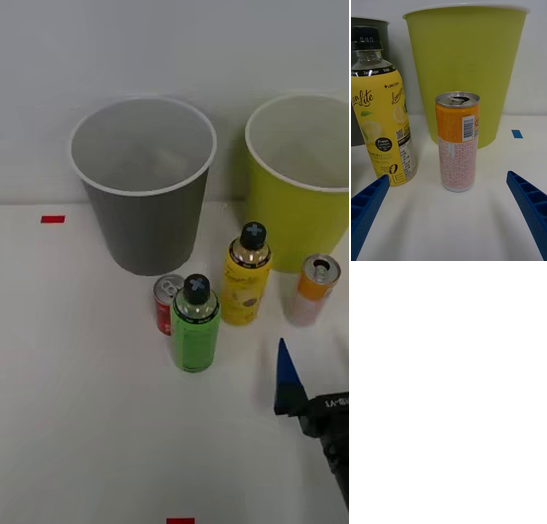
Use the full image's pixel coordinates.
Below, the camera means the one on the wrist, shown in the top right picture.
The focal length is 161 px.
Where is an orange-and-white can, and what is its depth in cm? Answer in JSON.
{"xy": [457, 140], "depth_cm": 18.4}
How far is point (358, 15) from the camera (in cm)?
36.0
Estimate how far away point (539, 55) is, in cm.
37.2
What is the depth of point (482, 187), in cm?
24.0
